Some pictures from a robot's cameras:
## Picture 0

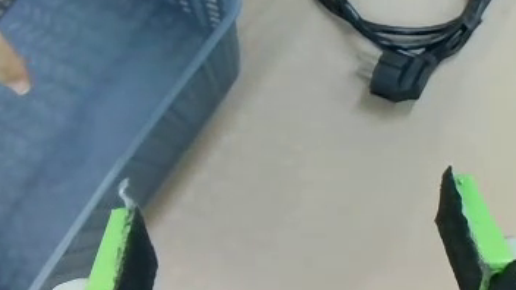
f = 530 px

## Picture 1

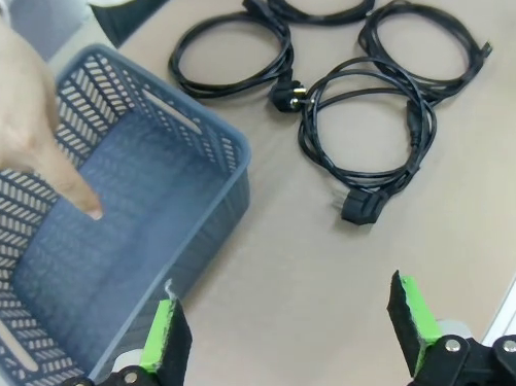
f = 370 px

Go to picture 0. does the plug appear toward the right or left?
right
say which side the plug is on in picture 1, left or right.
right
